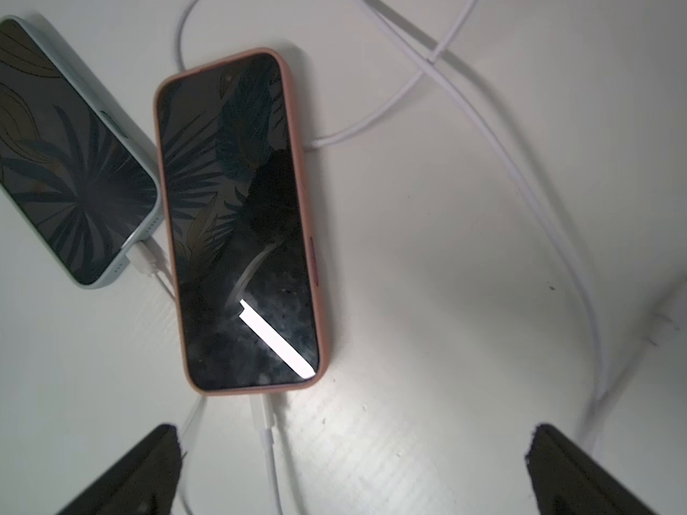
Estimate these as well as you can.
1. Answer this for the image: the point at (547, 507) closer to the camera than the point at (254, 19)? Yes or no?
yes
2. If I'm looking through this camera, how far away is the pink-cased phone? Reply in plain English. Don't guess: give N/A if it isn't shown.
17.4 cm from the camera.
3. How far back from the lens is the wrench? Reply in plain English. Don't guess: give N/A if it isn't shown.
N/A
